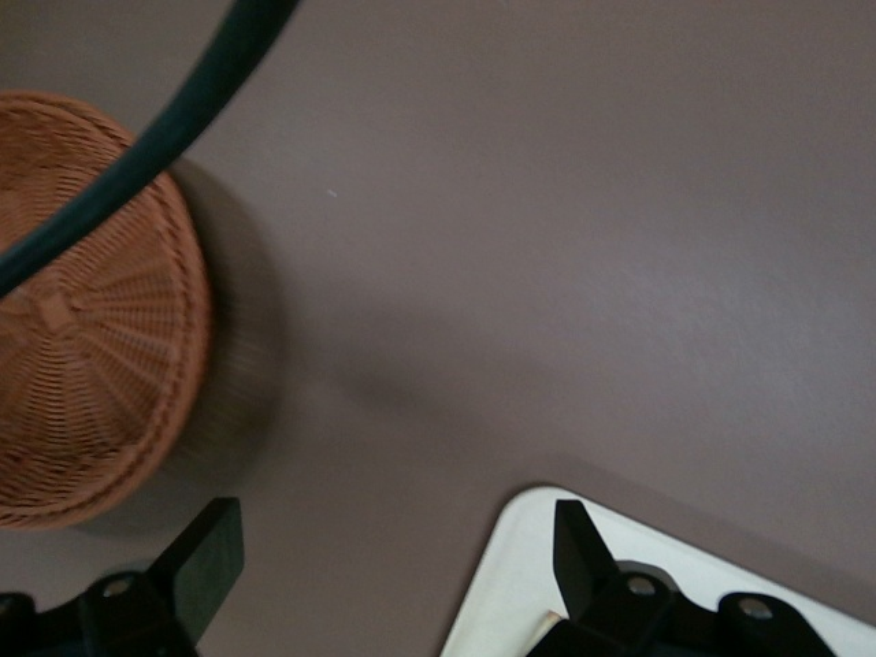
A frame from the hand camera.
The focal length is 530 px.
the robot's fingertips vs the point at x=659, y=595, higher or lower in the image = higher
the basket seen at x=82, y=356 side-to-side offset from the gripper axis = 25.0 cm to the left
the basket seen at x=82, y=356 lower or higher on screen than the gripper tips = higher
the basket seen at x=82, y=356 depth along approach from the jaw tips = 22.8 cm
